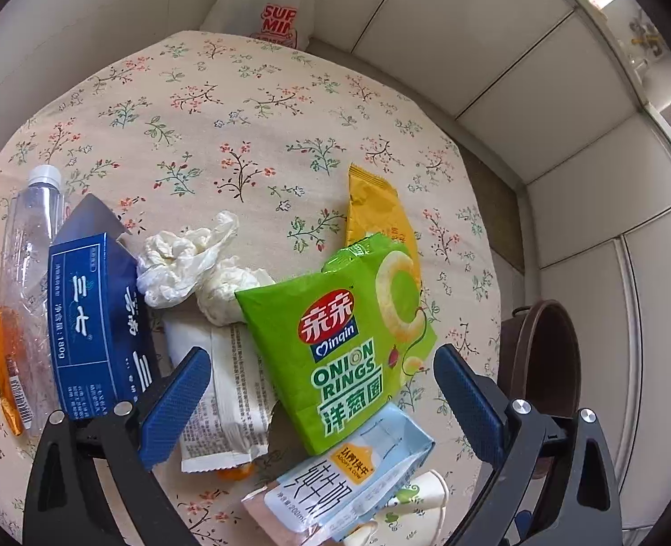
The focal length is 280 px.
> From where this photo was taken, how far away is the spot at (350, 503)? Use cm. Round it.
12 centimeters
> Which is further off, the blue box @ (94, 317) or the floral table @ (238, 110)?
the floral table
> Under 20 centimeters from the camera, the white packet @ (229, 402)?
yes
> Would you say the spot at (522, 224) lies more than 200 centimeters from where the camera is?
no
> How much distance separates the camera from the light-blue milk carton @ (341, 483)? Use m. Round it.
0.14 meters
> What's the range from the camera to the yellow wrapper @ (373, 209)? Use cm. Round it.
23 centimeters
